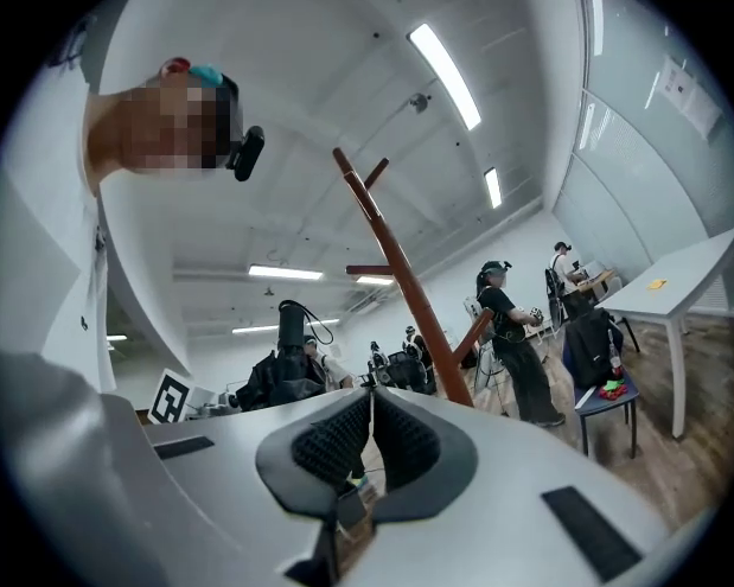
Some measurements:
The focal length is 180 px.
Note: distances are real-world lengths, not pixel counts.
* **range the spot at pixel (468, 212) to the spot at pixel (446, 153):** 2.1 meters
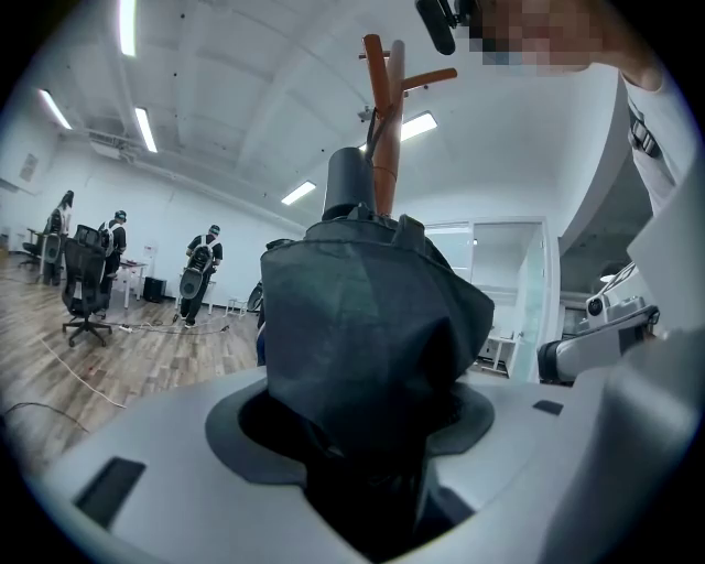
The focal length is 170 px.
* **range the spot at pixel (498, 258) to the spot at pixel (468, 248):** 1.7 meters
